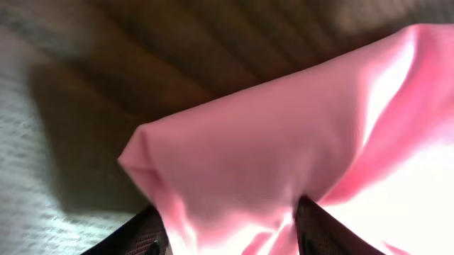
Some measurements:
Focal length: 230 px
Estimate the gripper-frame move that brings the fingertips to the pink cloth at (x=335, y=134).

Right by 4.9 cm, up by 2.4 cm, forward by 2.1 cm.

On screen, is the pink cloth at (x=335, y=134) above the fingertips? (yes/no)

Yes.

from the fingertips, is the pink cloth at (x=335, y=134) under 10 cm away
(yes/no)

Yes.

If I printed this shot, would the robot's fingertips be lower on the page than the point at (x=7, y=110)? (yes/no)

Yes.

